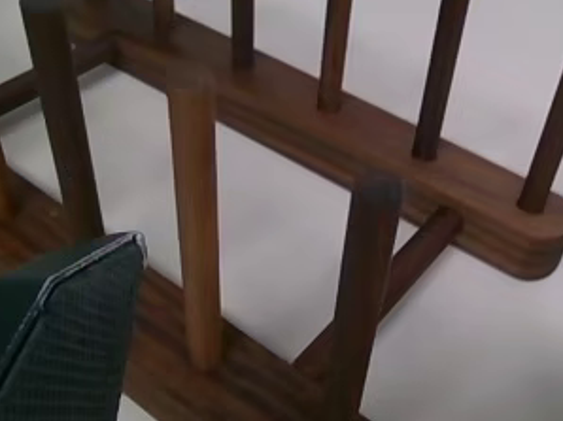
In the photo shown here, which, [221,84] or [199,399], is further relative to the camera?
[221,84]

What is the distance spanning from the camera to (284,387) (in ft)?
0.569

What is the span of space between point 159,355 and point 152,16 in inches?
6.40

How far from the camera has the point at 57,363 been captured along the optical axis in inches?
2.98

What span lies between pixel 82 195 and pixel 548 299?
0.134 meters

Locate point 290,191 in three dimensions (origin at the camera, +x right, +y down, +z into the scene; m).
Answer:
(0.003, -0.006, 0.245)

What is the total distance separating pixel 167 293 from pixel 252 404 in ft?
0.130

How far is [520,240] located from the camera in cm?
21.2

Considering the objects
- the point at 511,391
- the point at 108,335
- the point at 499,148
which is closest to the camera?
the point at 108,335

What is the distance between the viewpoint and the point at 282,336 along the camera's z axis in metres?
0.199

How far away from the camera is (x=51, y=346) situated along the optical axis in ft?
0.244

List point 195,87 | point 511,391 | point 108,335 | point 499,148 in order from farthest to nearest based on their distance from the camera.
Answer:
point 499,148 > point 511,391 > point 195,87 > point 108,335

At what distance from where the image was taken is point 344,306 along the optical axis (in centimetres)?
13.4

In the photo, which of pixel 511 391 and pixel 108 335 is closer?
pixel 108 335

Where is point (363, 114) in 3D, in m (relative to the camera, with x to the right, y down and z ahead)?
(0.028, -0.033, 0.254)

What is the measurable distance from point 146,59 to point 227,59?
1.20 inches

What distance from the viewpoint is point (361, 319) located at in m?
0.135

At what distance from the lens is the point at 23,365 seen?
6.9 centimetres

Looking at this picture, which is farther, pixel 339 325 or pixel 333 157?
pixel 333 157

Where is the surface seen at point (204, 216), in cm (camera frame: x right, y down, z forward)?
(-1.5, 0.1, 14.7)

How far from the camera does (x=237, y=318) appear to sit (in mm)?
204

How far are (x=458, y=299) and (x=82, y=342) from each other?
0.152m

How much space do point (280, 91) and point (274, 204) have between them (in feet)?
0.149
